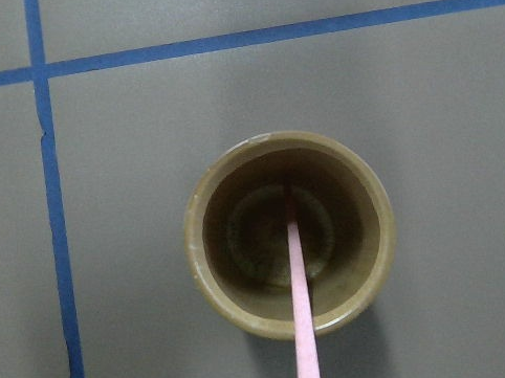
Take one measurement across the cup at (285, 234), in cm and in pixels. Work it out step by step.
True size ≈ 9.0 cm
Endpoints: (185, 249), (393, 219)
Apparent size = √((393 - 185)² + (249 - 219)²) = 210 px
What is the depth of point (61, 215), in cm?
32.3
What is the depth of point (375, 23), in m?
0.332
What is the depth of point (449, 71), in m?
0.329
